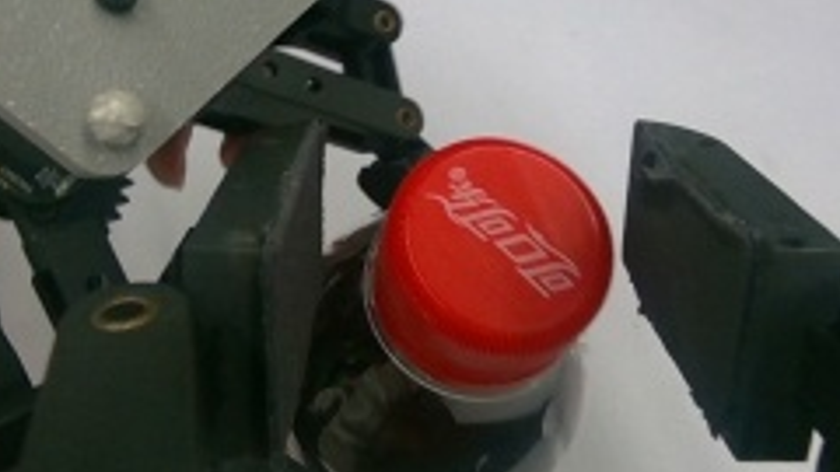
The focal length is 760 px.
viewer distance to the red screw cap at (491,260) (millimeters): 84
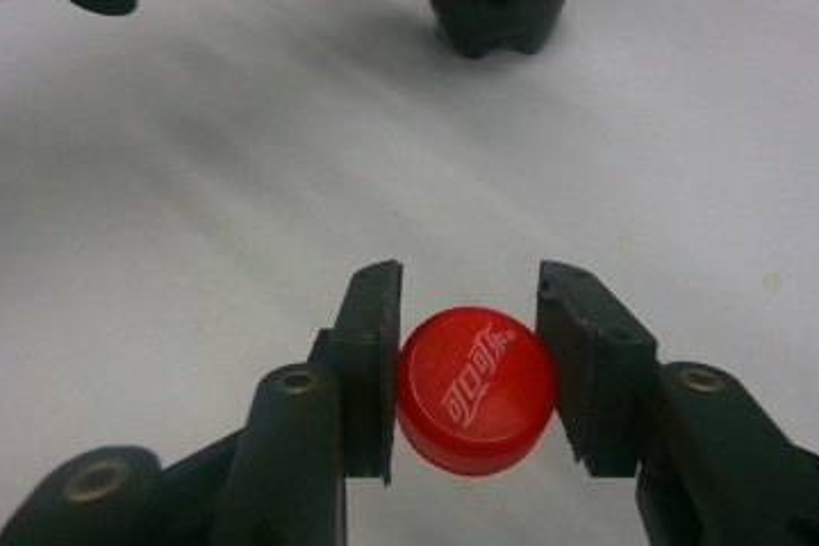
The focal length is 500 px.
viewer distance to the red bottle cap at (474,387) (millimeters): 83
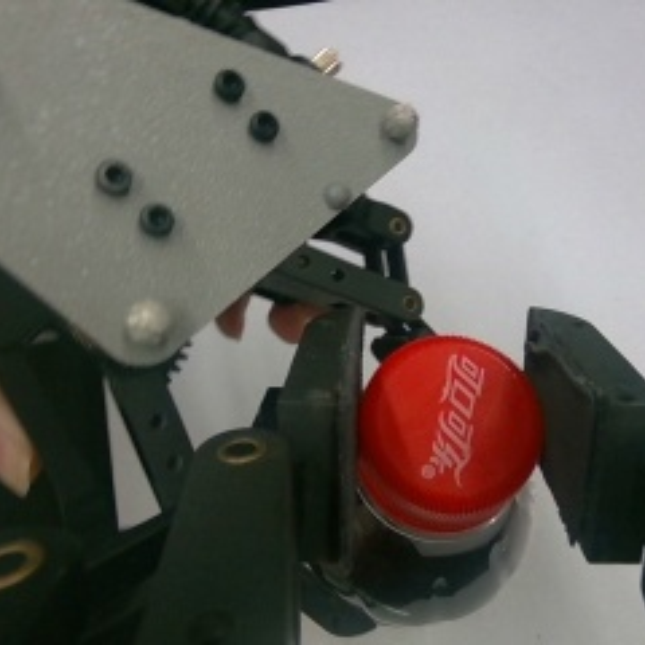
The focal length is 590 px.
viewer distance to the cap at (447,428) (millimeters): 86
